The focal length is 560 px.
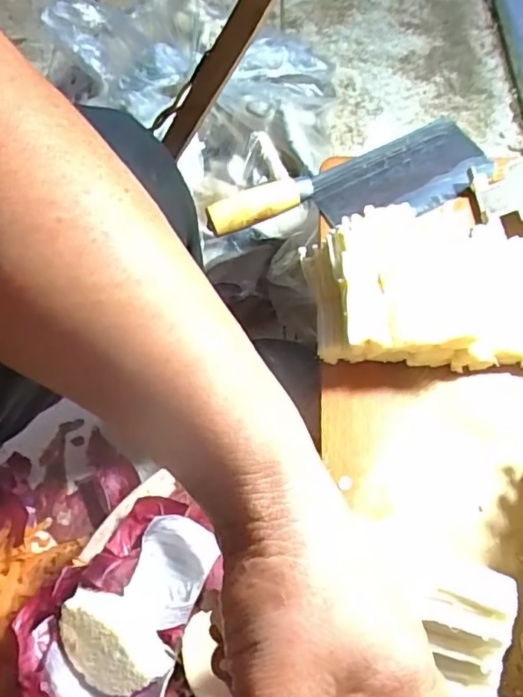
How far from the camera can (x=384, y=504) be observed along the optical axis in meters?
0.388

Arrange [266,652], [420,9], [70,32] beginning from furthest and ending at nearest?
1. [420,9]
2. [70,32]
3. [266,652]

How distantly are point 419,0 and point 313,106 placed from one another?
0.564 meters

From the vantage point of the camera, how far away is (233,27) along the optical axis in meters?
0.413

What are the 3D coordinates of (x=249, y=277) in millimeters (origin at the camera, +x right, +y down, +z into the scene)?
(-14, -87, 680)

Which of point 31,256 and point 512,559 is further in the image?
point 512,559

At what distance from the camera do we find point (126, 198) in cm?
19.7

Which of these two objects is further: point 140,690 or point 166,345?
point 140,690

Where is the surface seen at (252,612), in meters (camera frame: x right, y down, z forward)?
(-0.003, 0.086, 0.181)

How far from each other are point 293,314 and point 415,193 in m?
0.249

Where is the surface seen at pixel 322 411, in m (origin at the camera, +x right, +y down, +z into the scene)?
(0.046, 0.048, 0.424)

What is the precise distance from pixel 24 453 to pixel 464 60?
3.169 feet

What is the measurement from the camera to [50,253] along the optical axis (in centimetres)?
17.9

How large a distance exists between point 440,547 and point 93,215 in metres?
0.311

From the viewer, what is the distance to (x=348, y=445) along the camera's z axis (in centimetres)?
40.9

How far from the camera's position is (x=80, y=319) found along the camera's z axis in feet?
0.606

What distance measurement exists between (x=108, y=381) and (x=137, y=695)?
318 mm

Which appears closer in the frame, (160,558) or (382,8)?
(160,558)

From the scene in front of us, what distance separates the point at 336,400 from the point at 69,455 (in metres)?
0.397

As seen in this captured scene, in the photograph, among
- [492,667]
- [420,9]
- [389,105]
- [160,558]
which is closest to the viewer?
[492,667]

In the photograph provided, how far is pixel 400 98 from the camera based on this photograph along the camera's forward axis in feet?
3.122

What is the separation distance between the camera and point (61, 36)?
0.650 m

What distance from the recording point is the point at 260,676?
17.6cm
